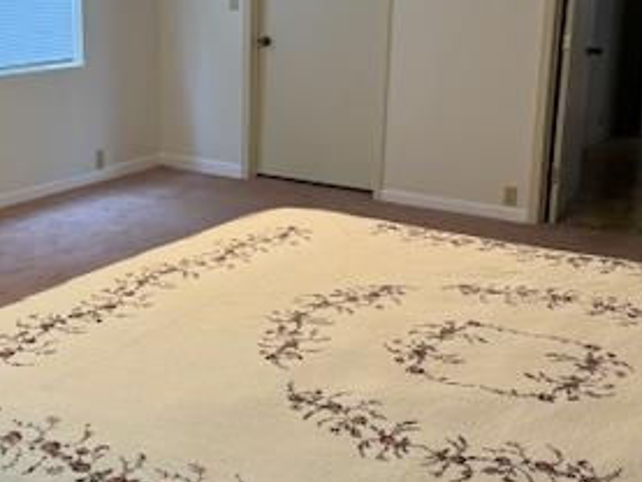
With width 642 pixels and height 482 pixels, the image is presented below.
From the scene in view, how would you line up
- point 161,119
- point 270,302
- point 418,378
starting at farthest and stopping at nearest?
1. point 161,119
2. point 270,302
3. point 418,378

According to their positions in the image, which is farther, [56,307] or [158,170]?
[158,170]

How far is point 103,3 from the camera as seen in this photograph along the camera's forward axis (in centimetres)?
586

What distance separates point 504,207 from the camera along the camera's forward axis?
5485 millimetres

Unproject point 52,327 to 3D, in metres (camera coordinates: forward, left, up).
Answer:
(2.03, 0.55, -0.18)

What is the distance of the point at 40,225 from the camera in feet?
16.8

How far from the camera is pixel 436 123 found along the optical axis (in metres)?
5.57

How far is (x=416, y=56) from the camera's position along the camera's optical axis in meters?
5.52

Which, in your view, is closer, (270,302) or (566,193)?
(270,302)

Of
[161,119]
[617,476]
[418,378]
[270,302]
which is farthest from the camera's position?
[161,119]

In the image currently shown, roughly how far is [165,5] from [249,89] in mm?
790

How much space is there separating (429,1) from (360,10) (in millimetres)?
491

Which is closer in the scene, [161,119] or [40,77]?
[40,77]

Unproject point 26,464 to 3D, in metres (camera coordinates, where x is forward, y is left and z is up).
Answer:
(1.53, 0.45, -0.34)

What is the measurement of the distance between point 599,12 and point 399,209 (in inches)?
103

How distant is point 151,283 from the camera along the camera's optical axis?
91.0 inches

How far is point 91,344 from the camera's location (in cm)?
195

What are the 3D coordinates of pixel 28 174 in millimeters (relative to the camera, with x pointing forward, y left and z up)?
(5582, 1656, 374)

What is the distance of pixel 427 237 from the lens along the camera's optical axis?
280 cm

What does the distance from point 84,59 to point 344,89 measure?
5.06 ft

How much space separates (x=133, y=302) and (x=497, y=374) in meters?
0.80

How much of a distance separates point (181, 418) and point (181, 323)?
428 millimetres

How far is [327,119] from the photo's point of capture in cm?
603
